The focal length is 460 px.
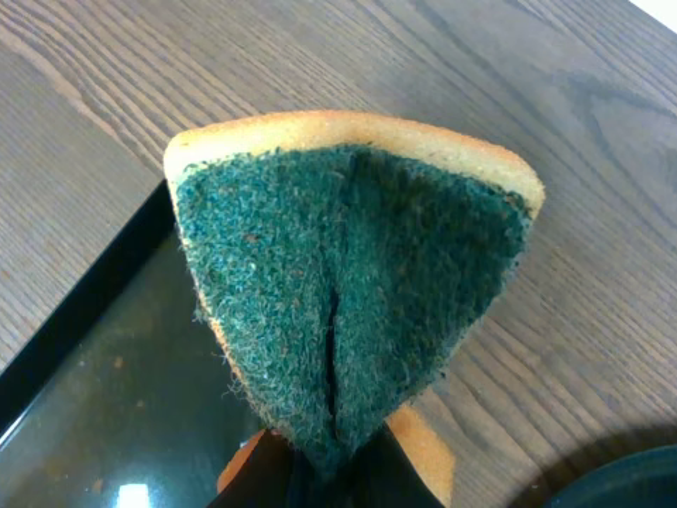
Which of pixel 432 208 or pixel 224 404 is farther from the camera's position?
pixel 224 404

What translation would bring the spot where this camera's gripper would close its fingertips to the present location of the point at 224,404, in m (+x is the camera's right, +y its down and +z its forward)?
(-0.066, 0.057, 0.181)

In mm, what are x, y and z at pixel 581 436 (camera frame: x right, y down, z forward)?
(153, 116, 290)

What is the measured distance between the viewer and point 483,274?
6.3cm

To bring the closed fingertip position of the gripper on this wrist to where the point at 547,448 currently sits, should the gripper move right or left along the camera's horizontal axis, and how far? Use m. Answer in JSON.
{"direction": "right", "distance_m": 0.134}

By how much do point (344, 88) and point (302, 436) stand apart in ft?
1.000

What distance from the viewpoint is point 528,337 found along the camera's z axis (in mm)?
302

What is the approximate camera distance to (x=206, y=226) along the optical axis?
63 mm

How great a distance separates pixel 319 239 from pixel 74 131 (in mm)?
316

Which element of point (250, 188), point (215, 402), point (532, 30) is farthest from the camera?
point (532, 30)

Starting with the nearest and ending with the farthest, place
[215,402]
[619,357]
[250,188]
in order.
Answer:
[250,188]
[215,402]
[619,357]

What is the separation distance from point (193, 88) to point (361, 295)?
0.307 metres

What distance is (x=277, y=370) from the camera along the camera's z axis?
0.221 ft

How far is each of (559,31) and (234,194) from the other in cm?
38.8

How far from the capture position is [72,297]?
249 millimetres

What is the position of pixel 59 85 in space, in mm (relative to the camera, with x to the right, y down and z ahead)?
(-198, -119, 318)

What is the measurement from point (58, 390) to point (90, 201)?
12.1cm

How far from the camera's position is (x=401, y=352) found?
0.067 metres

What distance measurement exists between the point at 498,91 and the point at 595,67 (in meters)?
0.083

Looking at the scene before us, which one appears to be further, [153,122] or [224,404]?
[153,122]

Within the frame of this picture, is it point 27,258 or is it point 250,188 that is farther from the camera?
point 27,258

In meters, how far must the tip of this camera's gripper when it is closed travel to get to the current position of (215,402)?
0.202

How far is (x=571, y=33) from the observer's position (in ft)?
1.178

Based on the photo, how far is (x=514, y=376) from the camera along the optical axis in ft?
0.970

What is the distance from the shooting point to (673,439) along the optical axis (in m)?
0.294

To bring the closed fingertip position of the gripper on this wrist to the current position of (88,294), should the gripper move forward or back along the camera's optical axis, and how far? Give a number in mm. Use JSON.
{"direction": "forward", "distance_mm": 164}

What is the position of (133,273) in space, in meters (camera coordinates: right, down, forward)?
(-0.129, 0.012, 0.285)
